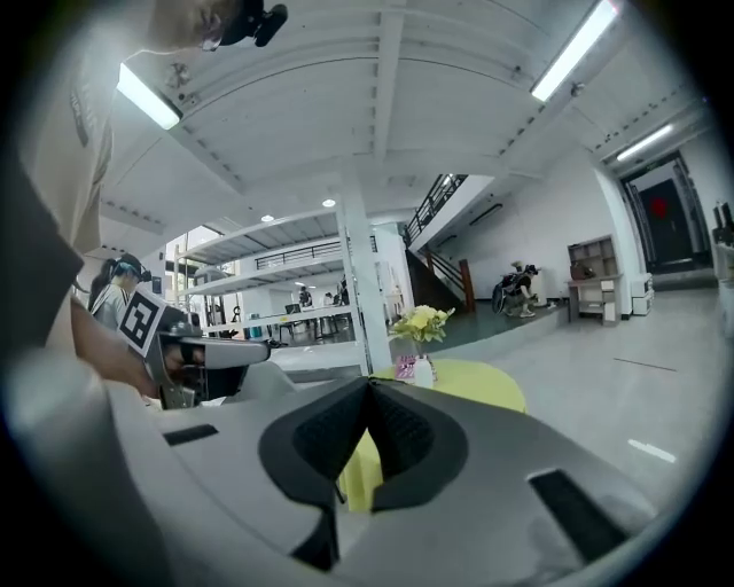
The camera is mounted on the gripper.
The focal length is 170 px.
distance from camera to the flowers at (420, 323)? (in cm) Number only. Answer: 57.6
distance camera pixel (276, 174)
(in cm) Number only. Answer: 192.6
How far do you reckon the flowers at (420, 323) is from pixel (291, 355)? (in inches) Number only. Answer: 59.3
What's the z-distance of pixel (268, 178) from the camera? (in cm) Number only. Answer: 192.4
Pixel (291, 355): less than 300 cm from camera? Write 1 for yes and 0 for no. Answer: 1
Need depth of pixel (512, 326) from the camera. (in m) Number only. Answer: 2.158
